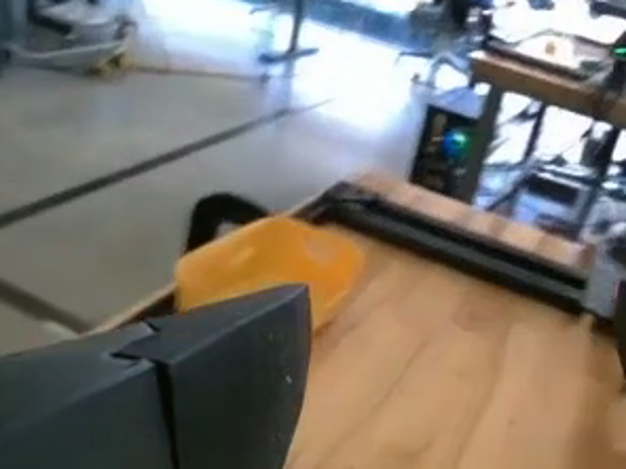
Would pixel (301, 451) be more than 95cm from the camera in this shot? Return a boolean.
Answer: False
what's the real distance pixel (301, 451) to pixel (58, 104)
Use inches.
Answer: 122.9in
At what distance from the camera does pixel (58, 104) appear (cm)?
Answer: 328.2cm
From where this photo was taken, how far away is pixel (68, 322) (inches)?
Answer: 74.7in
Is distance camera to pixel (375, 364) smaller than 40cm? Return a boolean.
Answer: False
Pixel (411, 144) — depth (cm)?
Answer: 371.1cm
